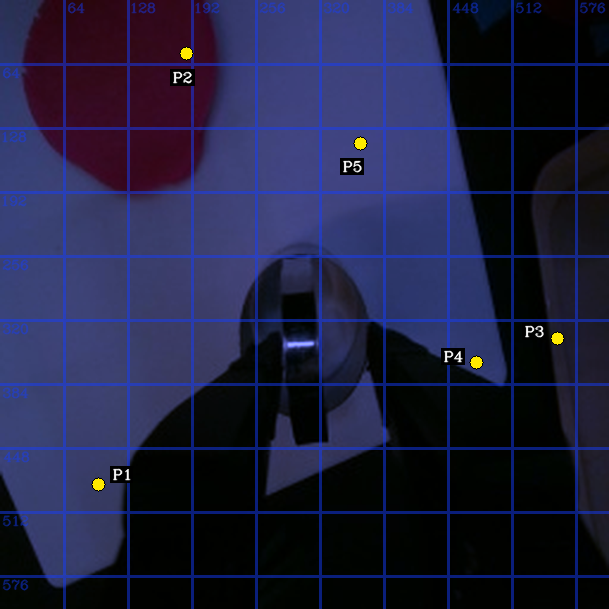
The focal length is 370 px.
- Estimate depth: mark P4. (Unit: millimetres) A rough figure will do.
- 194 mm
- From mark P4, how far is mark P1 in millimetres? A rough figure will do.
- 211 mm
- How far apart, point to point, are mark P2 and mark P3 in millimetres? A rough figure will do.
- 209 mm
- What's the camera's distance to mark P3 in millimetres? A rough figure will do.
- 189 mm
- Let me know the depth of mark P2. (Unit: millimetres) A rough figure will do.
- 168 mm
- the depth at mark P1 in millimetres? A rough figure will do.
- 204 mm
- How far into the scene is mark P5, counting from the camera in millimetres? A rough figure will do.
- 179 mm
